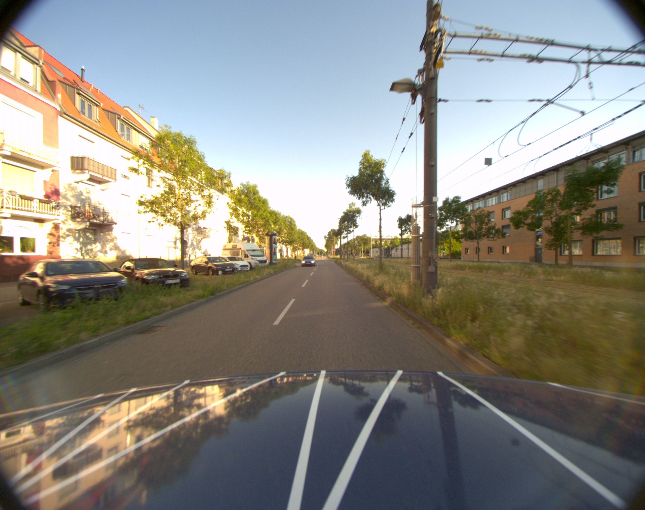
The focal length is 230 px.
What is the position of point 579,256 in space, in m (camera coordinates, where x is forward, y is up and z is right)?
(29.27, 0.12, 33.00)

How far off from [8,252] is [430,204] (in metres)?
21.4

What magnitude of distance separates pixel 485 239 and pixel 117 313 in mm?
46369

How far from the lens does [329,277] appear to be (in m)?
15.9

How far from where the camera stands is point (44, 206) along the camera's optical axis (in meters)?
13.3

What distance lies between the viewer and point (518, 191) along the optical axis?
38.8 m

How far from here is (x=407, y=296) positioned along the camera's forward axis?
6.61m

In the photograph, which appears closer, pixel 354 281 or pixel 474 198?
pixel 354 281

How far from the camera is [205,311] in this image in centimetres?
729

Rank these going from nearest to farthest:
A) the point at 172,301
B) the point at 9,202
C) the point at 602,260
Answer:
1. the point at 172,301
2. the point at 9,202
3. the point at 602,260

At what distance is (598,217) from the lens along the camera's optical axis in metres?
27.5

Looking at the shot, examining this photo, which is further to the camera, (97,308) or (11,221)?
(11,221)

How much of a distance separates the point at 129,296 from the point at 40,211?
13.0 meters

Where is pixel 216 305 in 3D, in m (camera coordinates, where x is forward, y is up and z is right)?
(7.98, -1.70, -3.80)

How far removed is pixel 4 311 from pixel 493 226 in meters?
49.8

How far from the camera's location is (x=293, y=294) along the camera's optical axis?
9.80 metres

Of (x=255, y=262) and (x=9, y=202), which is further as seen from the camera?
(x=255, y=262)

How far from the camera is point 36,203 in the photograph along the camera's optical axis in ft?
42.4

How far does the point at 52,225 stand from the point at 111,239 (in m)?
4.45

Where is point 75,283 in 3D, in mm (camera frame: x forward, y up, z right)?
(6148, -699, -6737)

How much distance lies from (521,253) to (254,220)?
43.0 m

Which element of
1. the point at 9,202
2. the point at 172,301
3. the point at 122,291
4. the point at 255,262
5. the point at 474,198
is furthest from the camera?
the point at 474,198

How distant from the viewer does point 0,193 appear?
11548 millimetres
